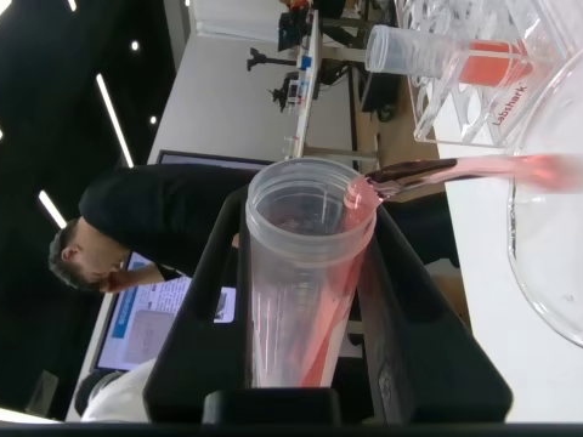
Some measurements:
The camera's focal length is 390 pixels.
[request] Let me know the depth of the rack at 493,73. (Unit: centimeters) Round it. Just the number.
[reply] 28
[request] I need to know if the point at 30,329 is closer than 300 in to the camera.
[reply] yes
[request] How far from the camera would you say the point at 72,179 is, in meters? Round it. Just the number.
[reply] 4.07
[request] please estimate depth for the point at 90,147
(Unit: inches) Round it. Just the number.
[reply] 169
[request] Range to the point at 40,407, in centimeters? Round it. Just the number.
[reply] 367
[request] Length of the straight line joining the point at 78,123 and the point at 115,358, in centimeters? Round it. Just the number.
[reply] 276
